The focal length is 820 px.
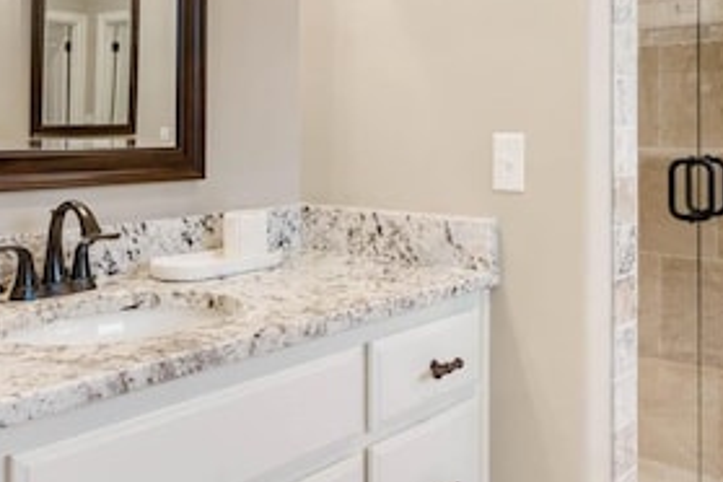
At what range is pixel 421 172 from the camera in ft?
6.11

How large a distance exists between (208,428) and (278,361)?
0.16 meters

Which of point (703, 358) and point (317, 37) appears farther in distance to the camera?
point (703, 358)

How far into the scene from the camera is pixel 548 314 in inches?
66.9

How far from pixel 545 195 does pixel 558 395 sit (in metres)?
0.40

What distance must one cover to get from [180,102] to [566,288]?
0.92m

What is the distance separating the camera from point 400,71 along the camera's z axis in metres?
1.86

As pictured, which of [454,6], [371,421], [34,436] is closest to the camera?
[34,436]

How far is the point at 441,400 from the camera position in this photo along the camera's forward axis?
1658 millimetres

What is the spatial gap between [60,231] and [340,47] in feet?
2.68

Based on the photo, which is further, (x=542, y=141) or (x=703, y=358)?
(x=703, y=358)

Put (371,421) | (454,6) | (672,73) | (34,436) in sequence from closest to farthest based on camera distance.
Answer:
(34,436)
(371,421)
(454,6)
(672,73)

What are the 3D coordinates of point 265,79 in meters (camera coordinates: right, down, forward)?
(-0.24, -0.40, 1.99)

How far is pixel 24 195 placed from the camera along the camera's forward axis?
1.56 m

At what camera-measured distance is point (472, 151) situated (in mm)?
1770

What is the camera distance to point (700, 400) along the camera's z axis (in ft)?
8.12

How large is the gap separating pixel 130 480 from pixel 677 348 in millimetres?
1700

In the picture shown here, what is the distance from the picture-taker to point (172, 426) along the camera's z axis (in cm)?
113

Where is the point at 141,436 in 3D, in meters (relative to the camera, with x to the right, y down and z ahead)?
(-0.28, 0.24, 1.10)

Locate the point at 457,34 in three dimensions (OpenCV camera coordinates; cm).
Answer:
(21, -46, 176)

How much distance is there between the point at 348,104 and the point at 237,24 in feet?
1.08

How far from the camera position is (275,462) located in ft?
4.27
